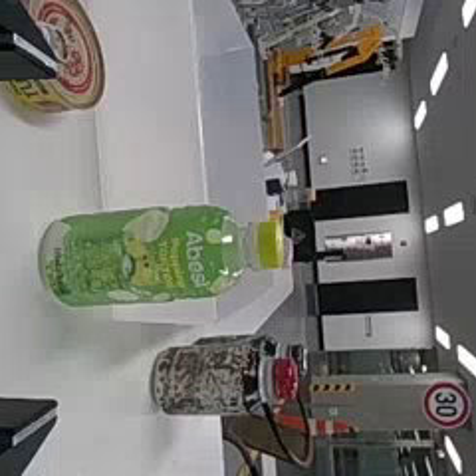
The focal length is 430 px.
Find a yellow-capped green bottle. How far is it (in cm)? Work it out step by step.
Pixel: (137, 256)
Endpoints: (39, 262), (283, 248)
Apparent span = sqrt((283 - 39)^2 + (262 - 248)^2) = 244 px
Real span ≈ 15.8 cm
Depth = focal length * real span / apparent span = 430 * 15.8 / 244 = 27.8 cm
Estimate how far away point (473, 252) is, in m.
6.126
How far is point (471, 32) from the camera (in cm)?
561.1
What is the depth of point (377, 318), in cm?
973.7
